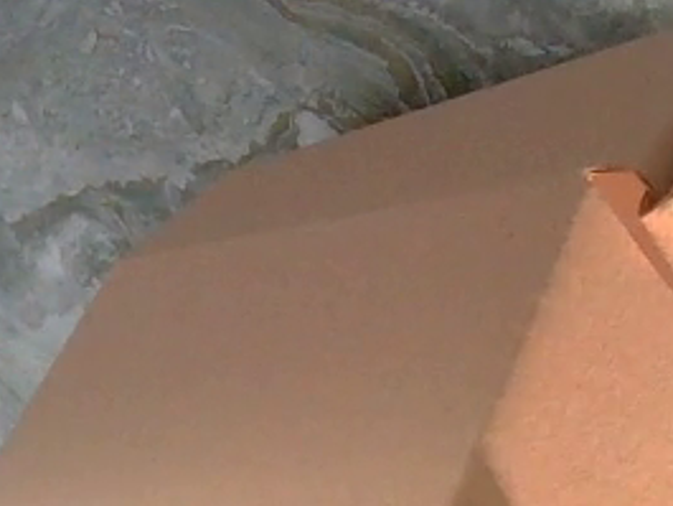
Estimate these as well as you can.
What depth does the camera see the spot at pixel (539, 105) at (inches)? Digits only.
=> 5.7
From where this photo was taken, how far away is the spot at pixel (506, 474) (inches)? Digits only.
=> 3.7
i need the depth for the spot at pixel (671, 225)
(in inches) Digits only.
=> 4.1
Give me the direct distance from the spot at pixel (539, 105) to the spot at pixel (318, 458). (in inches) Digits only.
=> 2.5
